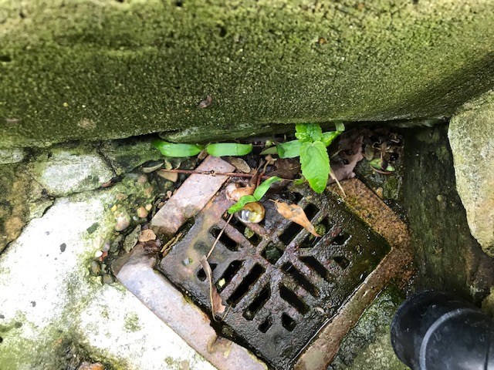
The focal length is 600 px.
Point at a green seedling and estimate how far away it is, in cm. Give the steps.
Pixel: (199, 148)
Opposite edges: (153, 146), (252, 149)
Apparent span = √((252 - 153)² + (149 - 146)²) = 99 px
Physical span ≈ 8.9 cm
Distance from the camera = focal length × physical span / apparent span = 600 × 8.9 / 99 = 53.9 cm
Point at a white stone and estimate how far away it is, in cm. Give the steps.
Pixel: (71, 172)
Opposite edges: (33, 173), (112, 171)
Apparent span = √((112 - 33)² + (173 - 171)²) = 79 px
Physical span ≈ 7.1 cm
Distance from the camera = focal length × physical span / apparent span = 600 × 7.1 / 79 = 53.9 cm
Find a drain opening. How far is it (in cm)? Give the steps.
Pixel: (245, 284)
Opposite edges: (230, 304), (261, 266)
Apparent span = √((261 - 230)² + (304 - 266)²) = 49 px
Physical span ≈ 4.8 cm
Distance from the camera = focal length × physical span / apparent span = 600 × 4.8 / 49 = 58.8 cm
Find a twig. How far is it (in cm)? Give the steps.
Pixel: (217, 173)
Opposite edges: (160, 169), (292, 180)
Apparent span = √((292 - 160)² + (180 - 169)²) = 132 px
Physical span ≈ 12.6 cm
Distance from the camera = focal length × physical span / apparent span = 600 × 12.6 / 132 = 57.3 cm
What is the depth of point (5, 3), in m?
0.373
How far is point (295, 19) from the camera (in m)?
0.399
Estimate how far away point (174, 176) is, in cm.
57.3
